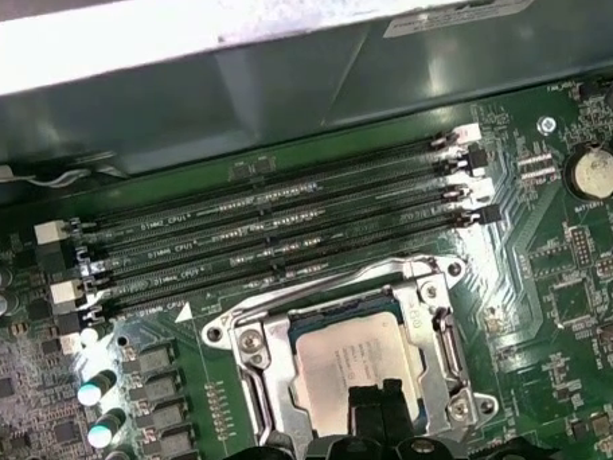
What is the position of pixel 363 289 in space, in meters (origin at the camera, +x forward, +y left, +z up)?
(0.202, -0.022, -0.022)

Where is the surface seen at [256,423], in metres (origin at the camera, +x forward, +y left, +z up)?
(0.200, 0.018, -0.070)

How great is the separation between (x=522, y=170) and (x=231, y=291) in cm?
12.3

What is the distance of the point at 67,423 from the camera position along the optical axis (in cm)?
19.9

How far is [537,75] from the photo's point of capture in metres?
0.193

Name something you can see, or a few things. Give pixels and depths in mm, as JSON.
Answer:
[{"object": "cpu cover", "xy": [256, 342], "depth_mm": 196}]

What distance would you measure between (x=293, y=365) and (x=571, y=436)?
11.8 cm

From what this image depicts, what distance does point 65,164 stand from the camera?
170 millimetres

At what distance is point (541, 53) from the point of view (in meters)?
0.151

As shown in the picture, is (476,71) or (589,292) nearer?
(476,71)

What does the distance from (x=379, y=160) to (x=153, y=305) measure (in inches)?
3.89

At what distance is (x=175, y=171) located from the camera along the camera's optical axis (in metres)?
0.198

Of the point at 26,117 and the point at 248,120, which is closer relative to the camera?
the point at 26,117

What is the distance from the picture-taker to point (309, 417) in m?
0.199

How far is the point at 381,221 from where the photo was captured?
0.202m

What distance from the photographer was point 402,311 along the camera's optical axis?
0.653 ft

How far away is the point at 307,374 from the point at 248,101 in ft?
0.352

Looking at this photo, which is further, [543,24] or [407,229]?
[407,229]
